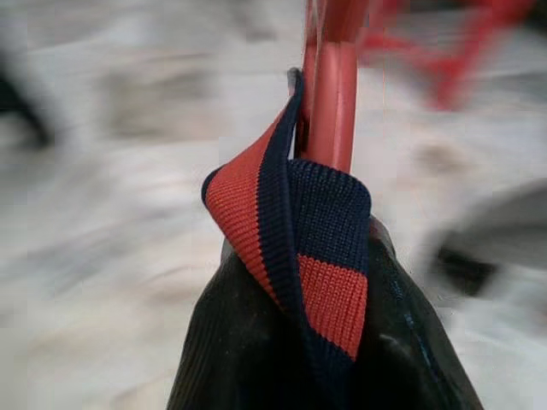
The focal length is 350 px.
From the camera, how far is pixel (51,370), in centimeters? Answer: 73
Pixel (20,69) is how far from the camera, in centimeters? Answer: 93
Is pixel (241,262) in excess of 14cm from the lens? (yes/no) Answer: No.
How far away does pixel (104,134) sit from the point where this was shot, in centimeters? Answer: 87
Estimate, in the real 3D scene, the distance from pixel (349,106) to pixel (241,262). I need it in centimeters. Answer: 4
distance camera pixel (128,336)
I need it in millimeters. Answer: 742
